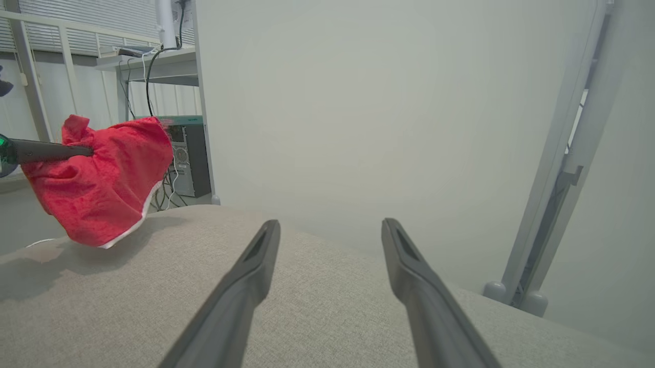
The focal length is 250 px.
Find the distance between pixel (151, 68) and the camera.
a. 518.7 cm
b. 305.4 cm
c. 105.9 cm
d. 179.9 cm
Answer: c
Please give distance of pixel (452, 237) from pixel (373, 138).
a. 58.9 cm
b. 28.3 cm
c. 6.6 cm
d. 13.6 cm
Answer: b
Let me know the depth of pixel (452, 237).
a. 55.3 cm
b. 11.9 cm
c. 25.6 cm
Answer: a
How far away from the viewer does pixel (175, 64) sit?
a. 47.6 cm
b. 97.3 cm
Answer: b
What distance is pixel (371, 155) from the camera at?
a. 41.4 cm
b. 60.4 cm
c. 28.4 cm
Answer: b
does the camera sit more than 110 cm from pixel (395, 158)
a. No
b. Yes
Answer: a
Can you tell if pixel (373, 138) is more than 25 cm away from the camera?
a. Yes
b. No
Answer: a
Tell me the distance between the camera and pixel (557, 259).
a. 46.8 cm
b. 87.0 cm
Answer: a
